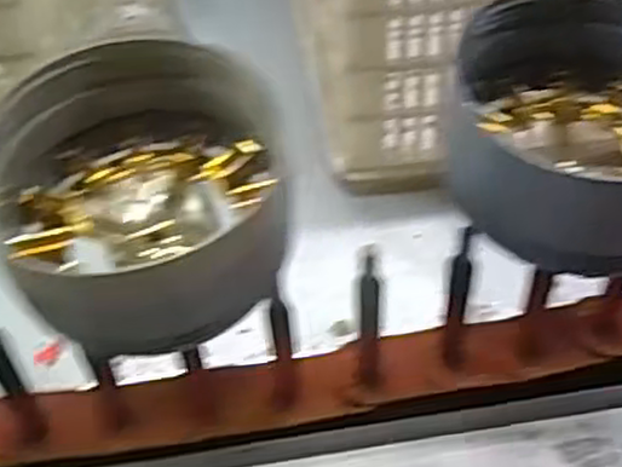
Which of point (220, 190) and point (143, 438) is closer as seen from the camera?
point (220, 190)

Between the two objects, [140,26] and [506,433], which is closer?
[506,433]

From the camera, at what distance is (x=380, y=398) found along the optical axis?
21.78 inches

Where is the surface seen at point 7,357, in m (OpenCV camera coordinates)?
(-0.167, 0.068, 0.492)

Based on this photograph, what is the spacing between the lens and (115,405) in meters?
0.542

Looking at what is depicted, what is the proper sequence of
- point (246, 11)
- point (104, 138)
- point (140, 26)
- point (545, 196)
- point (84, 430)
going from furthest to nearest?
1. point (246, 11)
2. point (140, 26)
3. point (84, 430)
4. point (104, 138)
5. point (545, 196)

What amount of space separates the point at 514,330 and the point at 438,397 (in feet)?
0.230

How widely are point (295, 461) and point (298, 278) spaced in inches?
4.91

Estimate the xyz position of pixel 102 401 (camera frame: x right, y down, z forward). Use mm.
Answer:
(-126, 101, 539)

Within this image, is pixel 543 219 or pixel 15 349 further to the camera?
pixel 15 349

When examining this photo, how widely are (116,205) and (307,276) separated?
8.00 inches

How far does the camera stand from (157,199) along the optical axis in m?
0.449

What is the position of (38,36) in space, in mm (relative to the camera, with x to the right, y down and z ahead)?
(-206, -149, 663)

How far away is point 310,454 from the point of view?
567 mm

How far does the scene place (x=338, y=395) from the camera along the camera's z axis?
0.552 meters

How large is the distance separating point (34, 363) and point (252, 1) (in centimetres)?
47.8

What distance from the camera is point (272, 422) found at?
55.9cm

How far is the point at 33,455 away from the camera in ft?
1.782

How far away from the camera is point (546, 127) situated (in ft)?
1.494

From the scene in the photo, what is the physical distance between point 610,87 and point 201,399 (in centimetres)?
31.0

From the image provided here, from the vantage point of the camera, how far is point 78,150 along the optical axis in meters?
0.450

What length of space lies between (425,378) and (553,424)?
88 mm

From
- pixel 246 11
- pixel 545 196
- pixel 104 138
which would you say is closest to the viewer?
pixel 545 196
